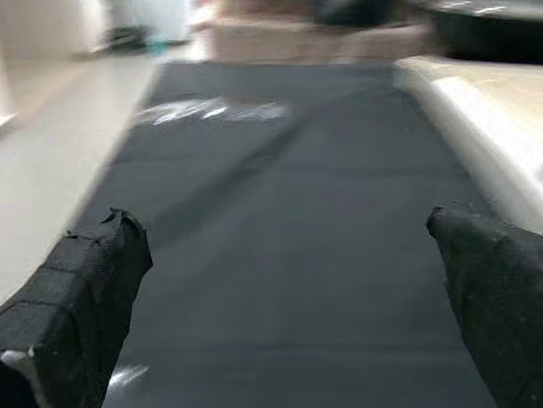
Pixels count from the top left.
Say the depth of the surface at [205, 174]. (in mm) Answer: 422 mm
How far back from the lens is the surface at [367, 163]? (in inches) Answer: 17.7 in
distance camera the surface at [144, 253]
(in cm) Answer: 10.2 cm
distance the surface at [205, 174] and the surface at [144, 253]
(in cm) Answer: 32.3 cm
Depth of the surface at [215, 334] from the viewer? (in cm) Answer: 26.2 cm
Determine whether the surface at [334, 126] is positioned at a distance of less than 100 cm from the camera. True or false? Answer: true
